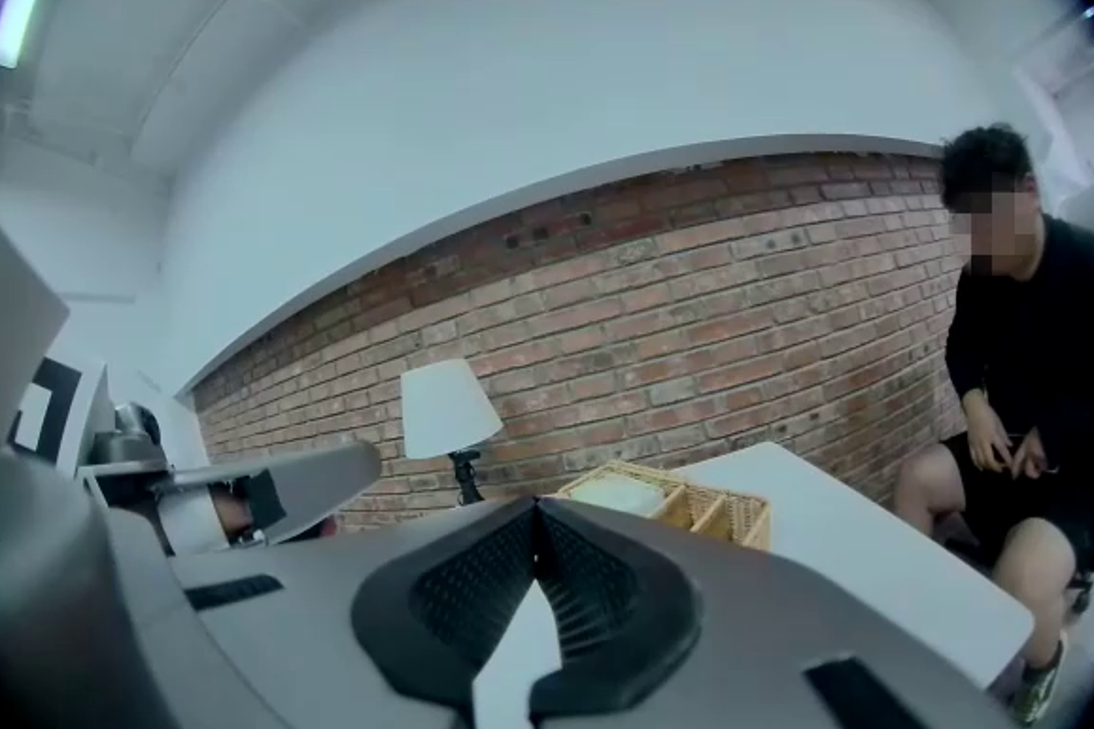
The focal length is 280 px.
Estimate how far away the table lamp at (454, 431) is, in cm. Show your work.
Real size ~ 18.8 cm
Edge pixels: (405, 434), (499, 429)
Size in pixels = sqrt((499 - 405)**2 + (434 - 429)**2) = 94 px
Depth = focal length * real size / size in pixels = 280 * 18.8 / 94 = 56.0 cm
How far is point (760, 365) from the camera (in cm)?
61.0
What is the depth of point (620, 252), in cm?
65.8
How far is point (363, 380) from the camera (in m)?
0.818
